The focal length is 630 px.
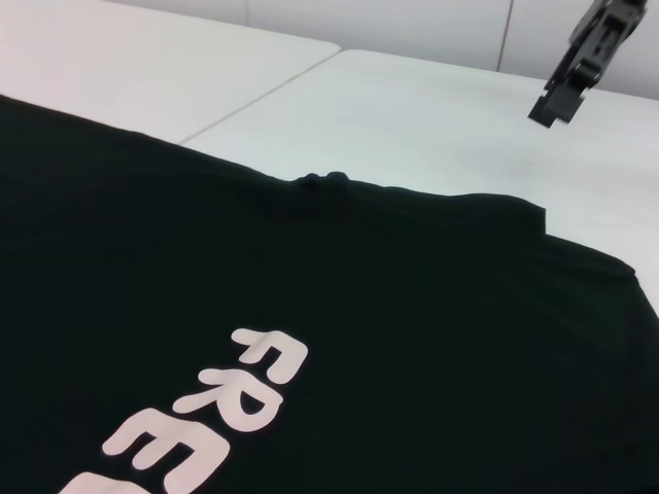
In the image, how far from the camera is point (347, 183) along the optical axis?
50.5 cm

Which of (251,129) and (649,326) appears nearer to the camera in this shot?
(649,326)

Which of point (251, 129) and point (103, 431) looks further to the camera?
point (251, 129)

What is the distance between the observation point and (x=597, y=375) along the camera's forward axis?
33.9 centimetres

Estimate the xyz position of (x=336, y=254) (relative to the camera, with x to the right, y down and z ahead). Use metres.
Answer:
(0.010, 0.003, 0.424)

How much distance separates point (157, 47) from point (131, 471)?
0.656 meters

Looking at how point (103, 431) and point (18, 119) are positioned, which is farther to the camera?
point (18, 119)

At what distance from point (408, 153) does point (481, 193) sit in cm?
10.0

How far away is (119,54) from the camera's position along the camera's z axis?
774 mm

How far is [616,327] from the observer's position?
14.69 inches

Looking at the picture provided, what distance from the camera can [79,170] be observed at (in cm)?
50.6

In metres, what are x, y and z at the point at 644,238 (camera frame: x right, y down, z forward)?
(0.237, -0.009, 0.466)

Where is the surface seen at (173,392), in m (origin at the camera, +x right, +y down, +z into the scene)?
(-0.074, 0.071, 0.314)

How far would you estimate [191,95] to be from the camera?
2.211 ft

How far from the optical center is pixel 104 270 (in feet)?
1.307

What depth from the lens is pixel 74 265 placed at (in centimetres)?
40.2

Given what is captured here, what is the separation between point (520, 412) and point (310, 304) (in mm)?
133

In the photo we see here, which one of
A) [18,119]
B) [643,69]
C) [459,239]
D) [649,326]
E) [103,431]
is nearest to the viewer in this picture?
[103,431]

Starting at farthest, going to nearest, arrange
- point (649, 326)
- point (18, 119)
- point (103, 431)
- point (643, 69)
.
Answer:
1. point (643, 69)
2. point (18, 119)
3. point (649, 326)
4. point (103, 431)

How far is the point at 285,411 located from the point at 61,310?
5.96 inches

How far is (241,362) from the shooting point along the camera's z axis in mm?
333

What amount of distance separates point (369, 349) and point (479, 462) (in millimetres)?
86

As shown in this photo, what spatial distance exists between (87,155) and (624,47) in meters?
0.629
